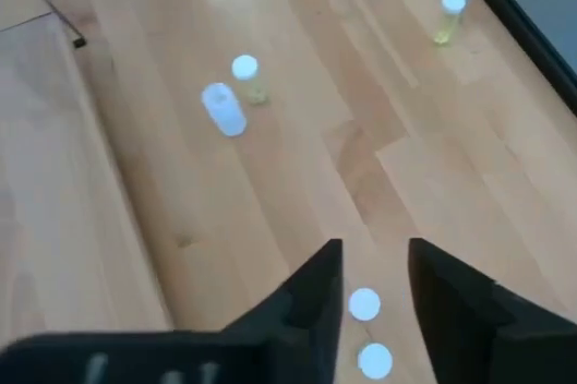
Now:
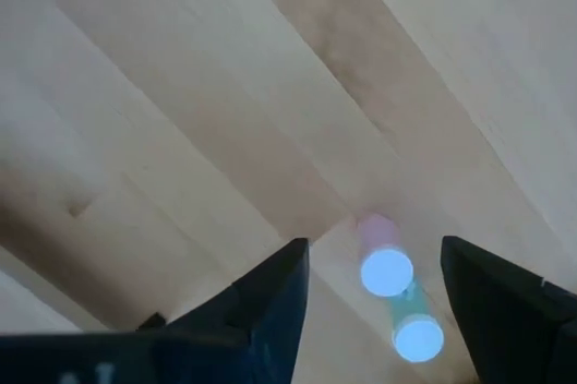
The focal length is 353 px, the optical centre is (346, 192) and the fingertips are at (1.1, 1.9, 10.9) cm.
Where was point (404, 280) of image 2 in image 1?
[373, 311]
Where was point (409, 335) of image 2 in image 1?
[370, 354]
